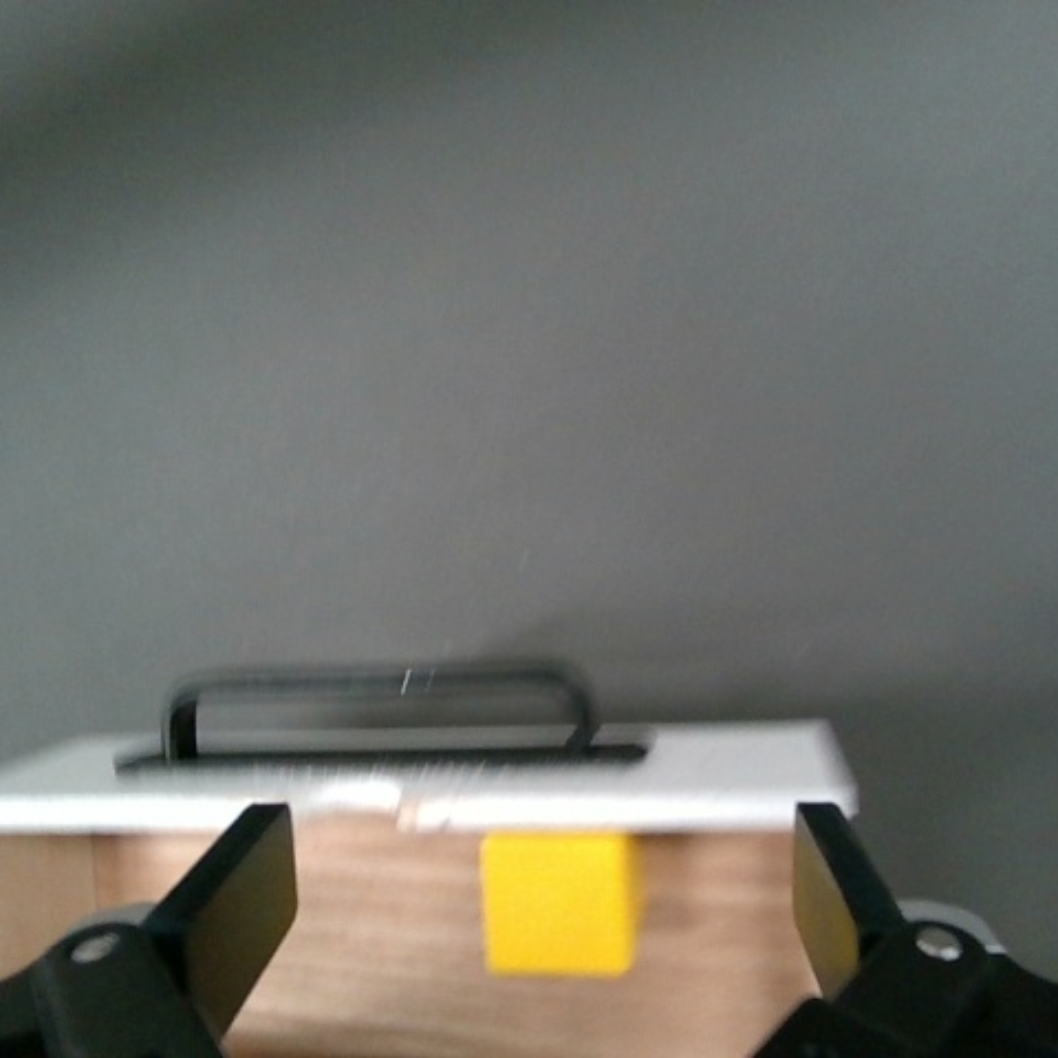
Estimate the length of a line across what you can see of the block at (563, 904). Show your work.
Actual size ≈ 5.6 cm
Edges: (481, 904), (640, 904)
Size in the image = 640 − 481 = 159 px
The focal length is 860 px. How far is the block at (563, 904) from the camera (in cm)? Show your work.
Distance from the camera = focal length × actual size / size in the image = 860 × 5.6 / 159 = 30.3 cm
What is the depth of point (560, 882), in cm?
29.3
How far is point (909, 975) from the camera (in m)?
0.098
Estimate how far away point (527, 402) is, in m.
0.438
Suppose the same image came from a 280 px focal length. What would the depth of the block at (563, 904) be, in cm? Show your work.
Distance from the camera = focal length × actual size / size in the image = 280 × 5.6 / 159 = 9.9 cm
